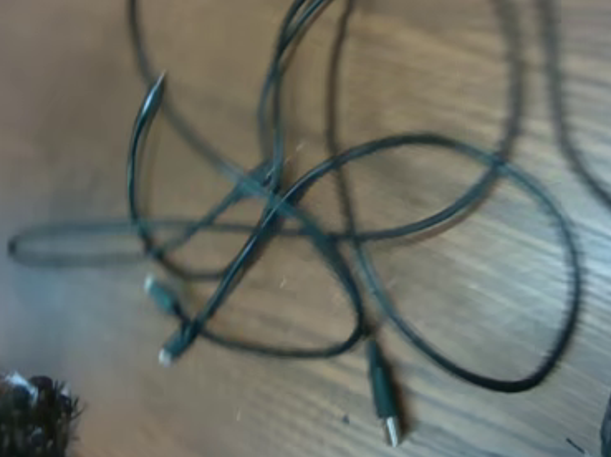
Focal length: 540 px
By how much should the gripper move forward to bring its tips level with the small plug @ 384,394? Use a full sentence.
The small plug @ 384,394 lies ahead of the gripper tips, along the gripper axis, by 5.1 in.
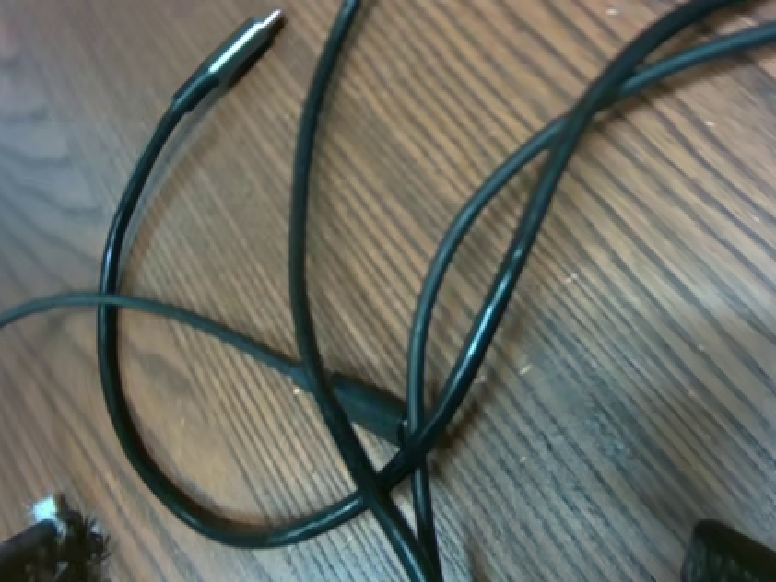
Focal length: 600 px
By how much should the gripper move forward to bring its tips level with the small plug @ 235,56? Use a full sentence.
The small plug @ 235,56 lies ahead of the gripper tips, along the gripper axis, by 5.1 in.
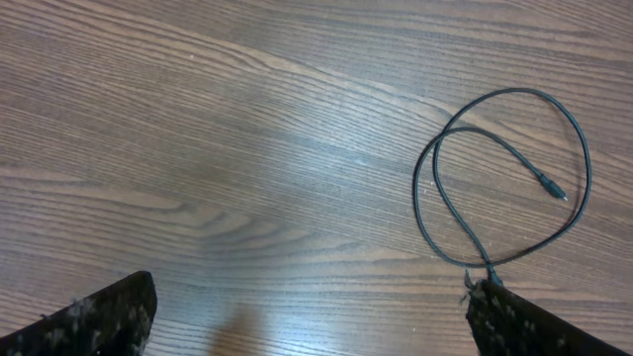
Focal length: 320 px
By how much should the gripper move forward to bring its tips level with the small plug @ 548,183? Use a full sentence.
The small plug @ 548,183 lies ahead of the gripper tips, along the gripper axis, by 9.6 in.
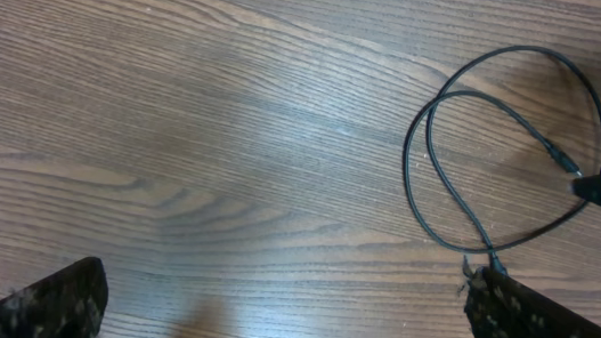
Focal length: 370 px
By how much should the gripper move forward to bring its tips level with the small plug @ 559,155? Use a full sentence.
The small plug @ 559,155 lies ahead of the gripper tips, along the gripper axis, by 9.7 in.
